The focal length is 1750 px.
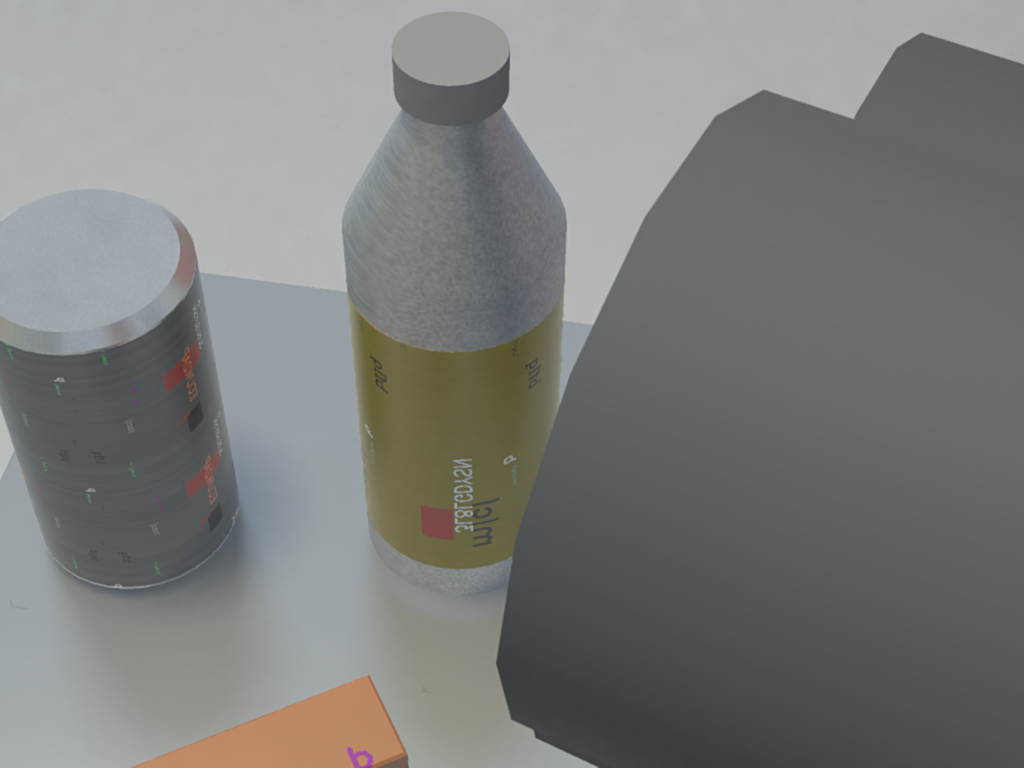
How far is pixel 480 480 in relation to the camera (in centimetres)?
52.7

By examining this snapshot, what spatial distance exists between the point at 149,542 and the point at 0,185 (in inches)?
59.37

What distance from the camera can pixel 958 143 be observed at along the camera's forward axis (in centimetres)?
34.1

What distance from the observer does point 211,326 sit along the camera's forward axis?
2.132ft

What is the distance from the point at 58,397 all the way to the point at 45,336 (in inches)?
0.88

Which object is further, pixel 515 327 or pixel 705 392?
pixel 515 327

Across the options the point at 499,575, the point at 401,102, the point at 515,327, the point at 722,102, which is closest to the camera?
the point at 401,102

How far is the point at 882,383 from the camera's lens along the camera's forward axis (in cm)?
22.2

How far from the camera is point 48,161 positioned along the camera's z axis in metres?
1.99

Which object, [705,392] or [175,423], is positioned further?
[175,423]

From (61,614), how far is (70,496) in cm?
5.3

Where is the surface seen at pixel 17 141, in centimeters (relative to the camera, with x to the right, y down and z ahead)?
(-56.8, -27.9, 201.1)

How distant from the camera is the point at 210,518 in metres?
0.56

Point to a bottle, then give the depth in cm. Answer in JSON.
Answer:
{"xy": [453, 312], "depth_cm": 47.1}

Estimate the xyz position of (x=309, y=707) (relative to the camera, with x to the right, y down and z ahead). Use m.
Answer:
(-0.052, 0.084, 0.453)

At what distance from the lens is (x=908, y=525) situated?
0.22 metres

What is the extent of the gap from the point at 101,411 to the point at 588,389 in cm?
30.1

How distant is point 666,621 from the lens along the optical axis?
9.06 inches
